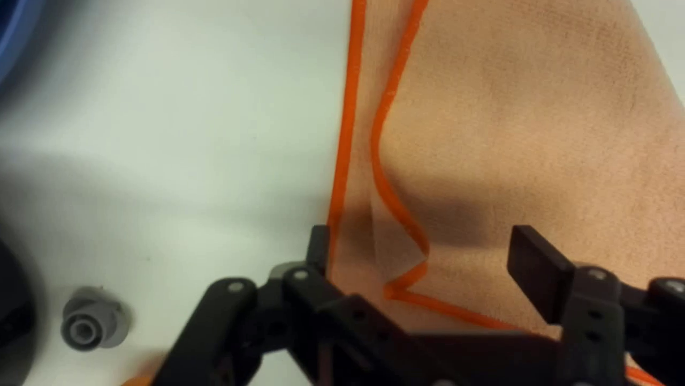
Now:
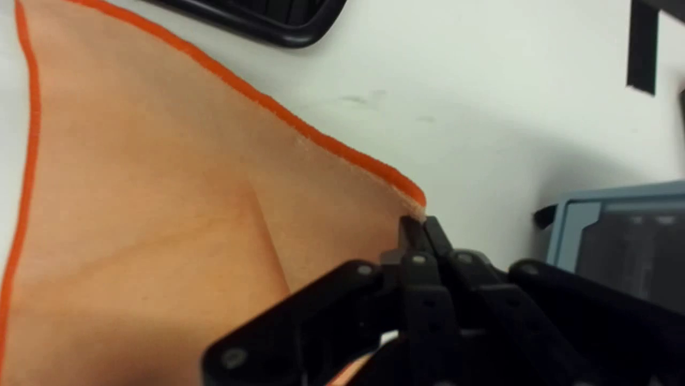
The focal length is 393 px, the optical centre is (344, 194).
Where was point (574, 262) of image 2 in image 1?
out of view
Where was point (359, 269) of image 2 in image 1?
on the gripper
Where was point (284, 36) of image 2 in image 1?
out of view
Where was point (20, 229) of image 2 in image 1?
[347, 167]
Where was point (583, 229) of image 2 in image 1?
out of view
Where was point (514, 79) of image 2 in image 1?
out of view
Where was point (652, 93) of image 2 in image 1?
out of view
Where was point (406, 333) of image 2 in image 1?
on the gripper
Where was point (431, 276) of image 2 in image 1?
on the gripper
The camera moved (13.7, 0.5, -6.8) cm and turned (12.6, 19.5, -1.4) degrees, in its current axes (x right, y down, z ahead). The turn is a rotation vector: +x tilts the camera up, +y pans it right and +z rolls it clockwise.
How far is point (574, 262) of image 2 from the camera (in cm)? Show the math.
Match in image 1: out of view, so can't triangulate
Depth ≈ 32.9 cm
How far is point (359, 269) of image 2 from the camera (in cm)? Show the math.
Match in image 1: it moves with the camera, so can't triangulate
Depth ≈ 12.0 cm
